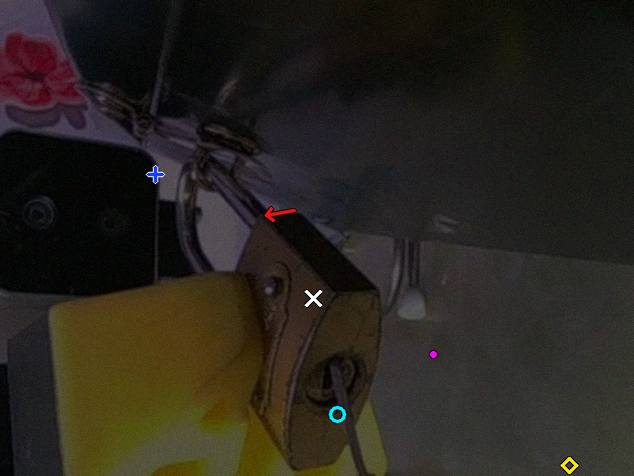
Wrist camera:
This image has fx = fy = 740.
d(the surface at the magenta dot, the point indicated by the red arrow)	192 millimetres
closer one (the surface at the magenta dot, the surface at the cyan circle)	The surface at the cyan circle
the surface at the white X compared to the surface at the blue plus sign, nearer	The surface at the white X
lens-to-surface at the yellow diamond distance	192 millimetres
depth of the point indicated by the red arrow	110 millimetres
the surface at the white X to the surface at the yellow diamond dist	130 millimetres
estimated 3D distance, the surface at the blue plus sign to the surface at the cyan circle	119 millimetres
